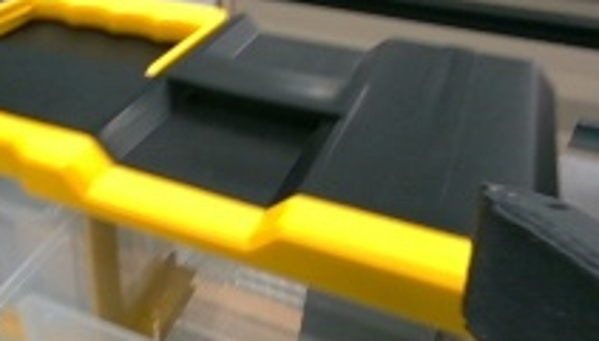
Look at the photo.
(1) Distance from the spot at (134, 38) to the spot at (364, 115)?
(A) 21.0 in
(B) 10.6 in
(C) 5.3 in
(D) 41.8 in
Solution: (C)
(2) From where this photo was taken, how far away is the spot at (520, 98)?
(A) 18.0 in
(B) 9.4 in
Solution: (B)
(3) Is the spot at (134, 38) at a shallower depth than the spot at (225, 134)?
(A) No
(B) Yes
Solution: (A)
(4) How far is the spot at (151, 171) from where the picture was taken?
(A) 3.5 in
(B) 32.4 in
(C) 7.4 in
(D) 15.5 in
Solution: (C)
